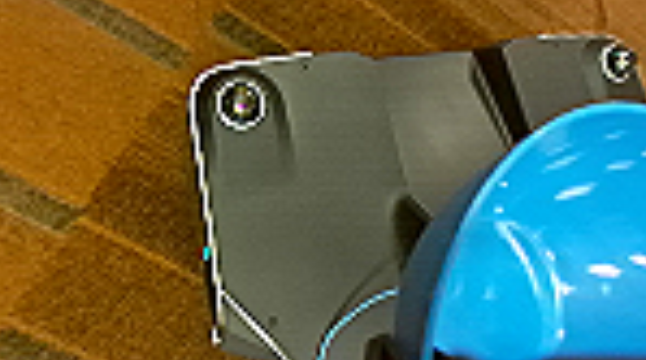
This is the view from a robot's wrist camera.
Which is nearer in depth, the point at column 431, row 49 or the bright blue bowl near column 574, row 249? Looks like the bright blue bowl near column 574, row 249.
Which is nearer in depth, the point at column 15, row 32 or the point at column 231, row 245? Looks like the point at column 231, row 245.
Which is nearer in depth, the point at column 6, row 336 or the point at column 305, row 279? Looks like the point at column 305, row 279.
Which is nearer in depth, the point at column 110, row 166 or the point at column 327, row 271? Looks like the point at column 327, row 271.
